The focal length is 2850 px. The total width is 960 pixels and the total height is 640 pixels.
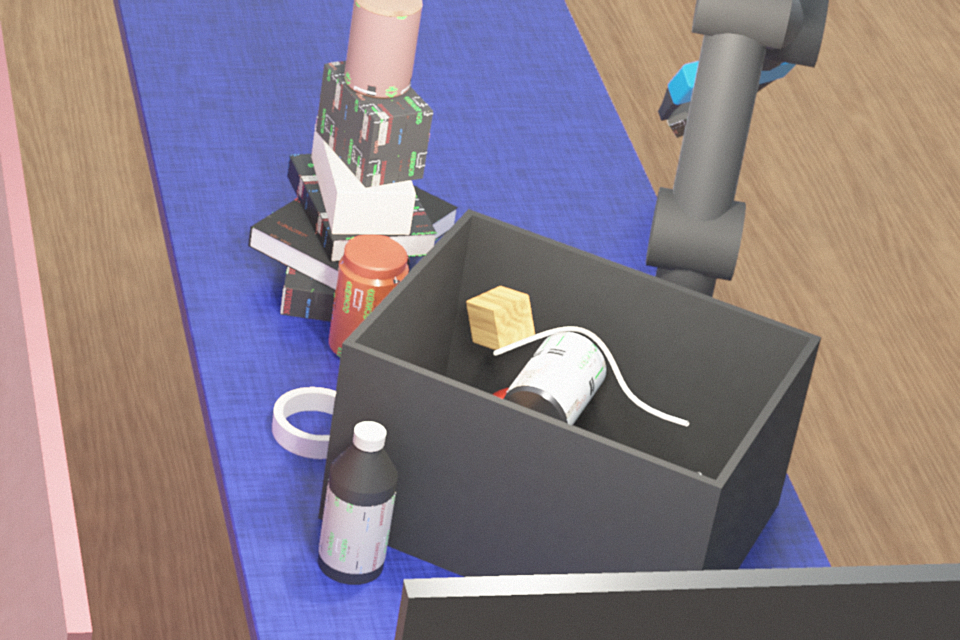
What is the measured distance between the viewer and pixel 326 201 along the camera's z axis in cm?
320.1

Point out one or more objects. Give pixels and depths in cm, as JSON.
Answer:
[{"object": "bottle", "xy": [358, 509], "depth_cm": 277.0}]

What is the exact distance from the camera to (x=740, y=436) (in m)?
3.00

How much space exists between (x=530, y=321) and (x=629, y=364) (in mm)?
128

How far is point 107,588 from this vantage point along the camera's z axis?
4.09m

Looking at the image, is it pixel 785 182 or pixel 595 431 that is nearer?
pixel 595 431

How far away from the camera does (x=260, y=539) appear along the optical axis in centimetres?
286.2

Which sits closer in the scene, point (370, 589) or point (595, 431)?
point (370, 589)

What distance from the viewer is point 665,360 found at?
2.99 m

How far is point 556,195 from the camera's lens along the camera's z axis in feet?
11.43

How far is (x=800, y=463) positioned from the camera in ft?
15.00

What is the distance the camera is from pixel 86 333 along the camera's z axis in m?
4.59

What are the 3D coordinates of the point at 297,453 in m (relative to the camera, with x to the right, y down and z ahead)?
(-0.191, 0.140, 2.984)

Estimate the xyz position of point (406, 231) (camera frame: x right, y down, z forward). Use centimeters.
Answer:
(-8.2, -9.9, 318.3)

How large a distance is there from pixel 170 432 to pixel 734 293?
1.10 m

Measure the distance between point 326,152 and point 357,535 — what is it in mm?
578

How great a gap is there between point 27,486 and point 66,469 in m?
0.16

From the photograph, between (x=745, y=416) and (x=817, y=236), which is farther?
(x=817, y=236)
